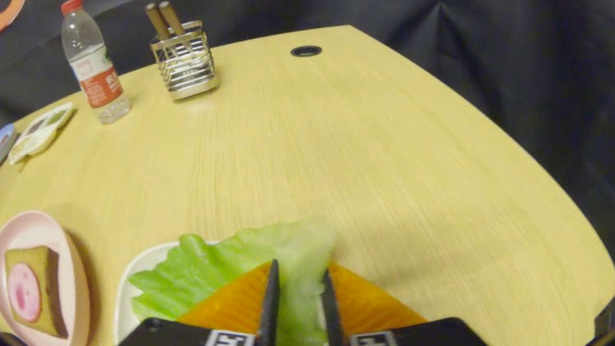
The z-distance from the camera to the spot at pixel [482, 42] is 53 cm.
The z-distance from the camera to the leafy greens at [237, 267] is 15 cm.
The z-distance from the camera to the table at [352, 157] is 24 cm.
The z-distance from the camera to the spot at pixel [297, 49] is 46 cm.
The z-distance from the camera to the spot at pixel [318, 91] is 34 cm.
